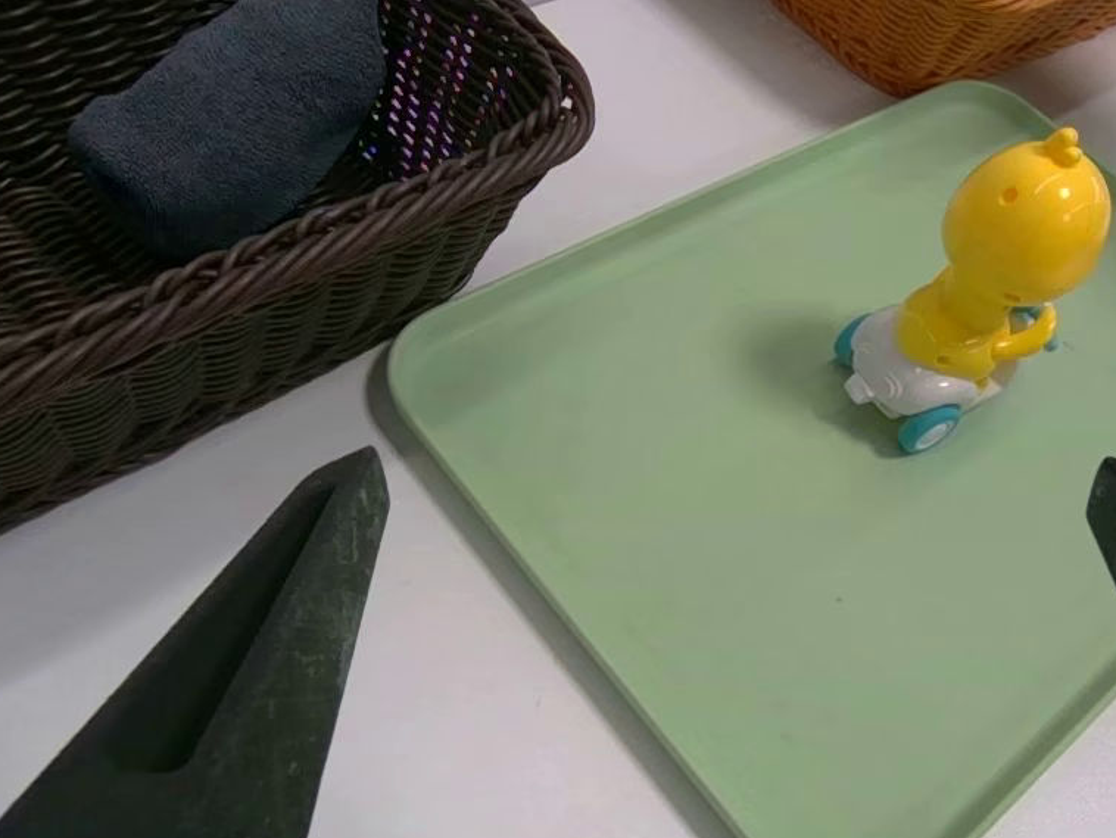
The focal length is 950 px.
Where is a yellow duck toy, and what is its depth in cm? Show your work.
Location: (928, 349)
Endpoints: (885, 413), (1089, 159)
Apparent span = √((1089 − 885)² + (413 − 159)²) = 326 px
Actual span ≈ 11.0 cm
Depth = focal length × actual span ÷ apparent span = 950 × 11.0 ÷ 326 = 32.1 cm
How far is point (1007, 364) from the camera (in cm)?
37.2
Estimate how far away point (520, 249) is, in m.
0.408
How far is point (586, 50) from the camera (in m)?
0.493
